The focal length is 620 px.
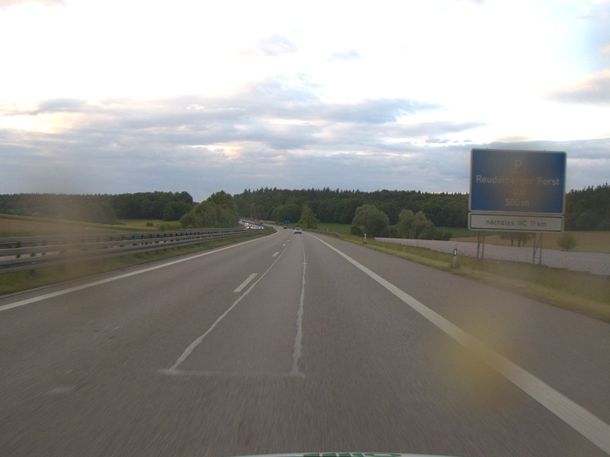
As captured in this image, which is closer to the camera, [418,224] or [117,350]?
[117,350]

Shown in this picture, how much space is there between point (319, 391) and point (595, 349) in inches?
161

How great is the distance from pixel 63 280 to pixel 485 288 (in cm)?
1116

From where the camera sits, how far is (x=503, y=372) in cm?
648

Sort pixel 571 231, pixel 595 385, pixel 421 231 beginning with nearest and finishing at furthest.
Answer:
pixel 595 385
pixel 571 231
pixel 421 231

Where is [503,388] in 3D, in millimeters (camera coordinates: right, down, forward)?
(1908, 1474, 5896)

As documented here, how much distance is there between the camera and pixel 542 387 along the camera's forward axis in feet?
19.5

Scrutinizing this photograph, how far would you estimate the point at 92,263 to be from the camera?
2113 centimetres

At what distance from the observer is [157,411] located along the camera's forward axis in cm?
519

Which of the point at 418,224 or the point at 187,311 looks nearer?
the point at 187,311

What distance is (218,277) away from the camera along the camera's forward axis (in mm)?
18813

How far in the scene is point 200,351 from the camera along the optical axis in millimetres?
7620

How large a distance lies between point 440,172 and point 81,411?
2239cm

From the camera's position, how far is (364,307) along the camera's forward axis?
11739mm

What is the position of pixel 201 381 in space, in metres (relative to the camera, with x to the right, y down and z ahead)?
(-1.02, 1.45, 6.11)

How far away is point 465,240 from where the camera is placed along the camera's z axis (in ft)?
84.5

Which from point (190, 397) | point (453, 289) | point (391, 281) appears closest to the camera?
point (190, 397)

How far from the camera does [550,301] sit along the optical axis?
43.0 feet

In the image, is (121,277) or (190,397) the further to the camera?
(121,277)

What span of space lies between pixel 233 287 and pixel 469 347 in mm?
8652

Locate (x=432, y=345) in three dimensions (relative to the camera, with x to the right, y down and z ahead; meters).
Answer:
(1.68, 1.47, 8.09)

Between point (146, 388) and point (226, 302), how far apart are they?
6.53 metres

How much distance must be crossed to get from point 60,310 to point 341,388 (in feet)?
23.0
